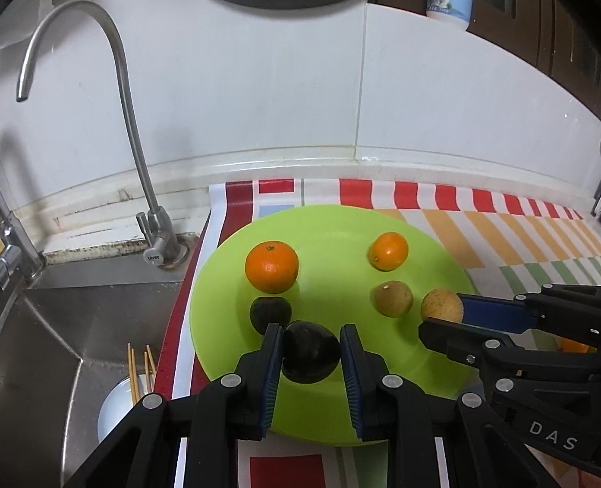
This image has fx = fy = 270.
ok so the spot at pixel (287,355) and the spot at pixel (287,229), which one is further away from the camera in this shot the spot at pixel (287,229)
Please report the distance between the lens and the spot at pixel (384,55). 235 mm
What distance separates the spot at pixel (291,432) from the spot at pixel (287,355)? 48 mm
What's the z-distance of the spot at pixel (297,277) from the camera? 218 mm
